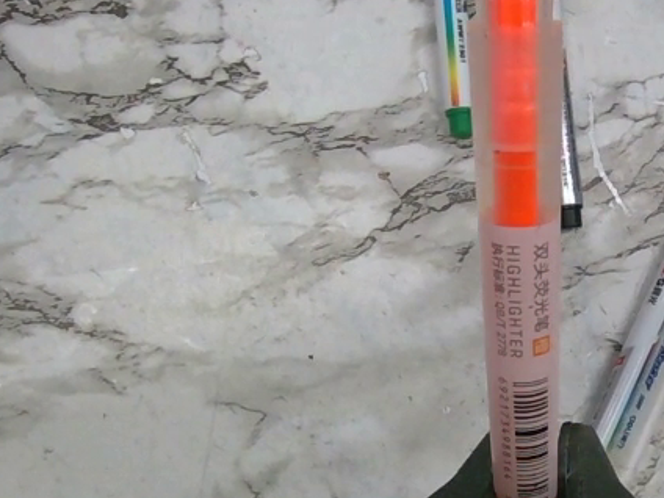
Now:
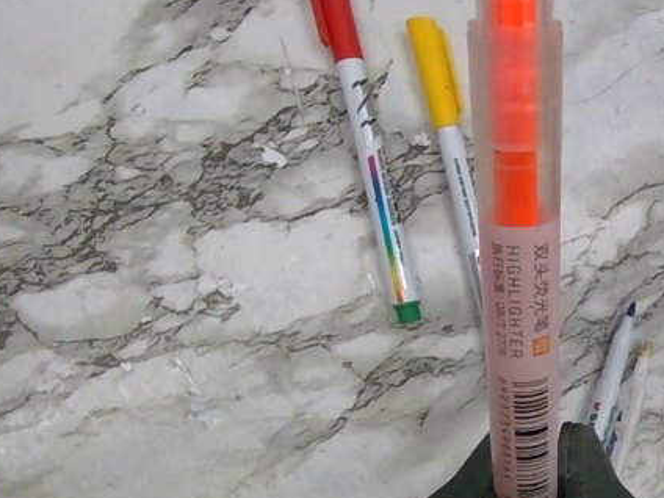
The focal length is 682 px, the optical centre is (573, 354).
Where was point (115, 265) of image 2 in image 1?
[126, 9]
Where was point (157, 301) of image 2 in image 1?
[170, 61]
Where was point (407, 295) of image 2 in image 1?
[463, 99]
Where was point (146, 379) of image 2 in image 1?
[146, 155]
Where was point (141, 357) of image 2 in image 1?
[146, 125]
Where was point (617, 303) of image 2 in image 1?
out of view
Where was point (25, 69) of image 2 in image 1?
out of view
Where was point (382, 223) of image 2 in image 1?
[445, 12]
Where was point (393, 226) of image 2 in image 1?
[458, 14]
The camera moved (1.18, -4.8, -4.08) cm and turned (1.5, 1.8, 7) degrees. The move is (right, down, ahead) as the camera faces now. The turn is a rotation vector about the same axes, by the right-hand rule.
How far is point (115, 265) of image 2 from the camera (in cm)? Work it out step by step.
Match in image 1: (126, 9)
Lens distortion: too large to triangulate
Estimated depth ≈ 23.7 cm
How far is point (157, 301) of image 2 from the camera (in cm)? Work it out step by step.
Match in image 1: (170, 61)
Lens distortion: small
Without the rotation = (170, 61) rotated by (-1.5, -1.8, -7) degrees = (113, 129)
Parallax in y = 129 − 301 = -172 px
Pixels from centre = 129 − 354 = -225 px
Depth = (focal length × move down − pixels from centre × move ahead) / parallax = (682 × (-4.8) − (-225) × (-4.08)) / (-172) = (-3273.6 − 918) / (-172) = -4191.6 / (-172) = 24.4 cm
